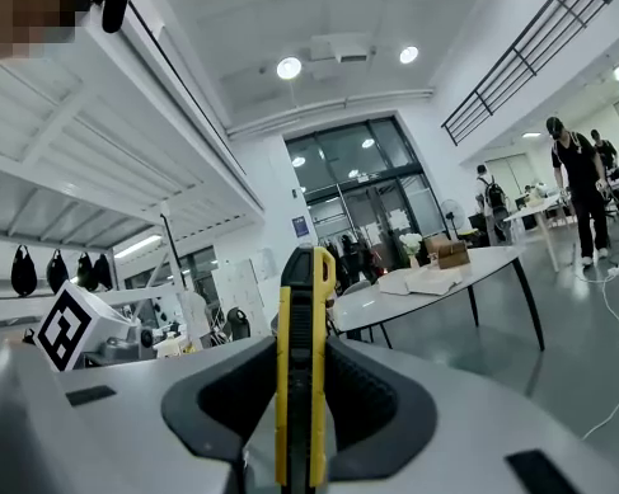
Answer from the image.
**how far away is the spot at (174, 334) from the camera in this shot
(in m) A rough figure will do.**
3.1 meters

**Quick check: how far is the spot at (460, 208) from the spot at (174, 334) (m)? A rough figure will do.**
7.0 meters

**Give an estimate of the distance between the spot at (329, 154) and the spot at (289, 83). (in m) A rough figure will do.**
2.1 meters

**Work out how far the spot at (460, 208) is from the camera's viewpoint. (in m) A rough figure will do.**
4.1 meters

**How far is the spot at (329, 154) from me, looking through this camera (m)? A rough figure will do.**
4.8 meters

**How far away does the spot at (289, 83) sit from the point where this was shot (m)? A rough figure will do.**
3.7 meters

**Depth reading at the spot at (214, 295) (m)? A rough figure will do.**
4.4 meters

